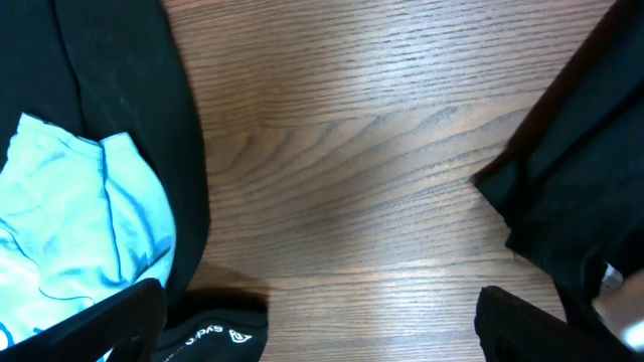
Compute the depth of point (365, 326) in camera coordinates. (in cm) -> About 29cm.
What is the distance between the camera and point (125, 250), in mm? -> Depth: 256mm.
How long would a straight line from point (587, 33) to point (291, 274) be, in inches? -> They're about 11in apart.
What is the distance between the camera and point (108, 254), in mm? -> Depth: 254mm.
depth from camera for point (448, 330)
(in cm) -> The depth is 28cm.
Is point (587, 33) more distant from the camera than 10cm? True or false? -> True
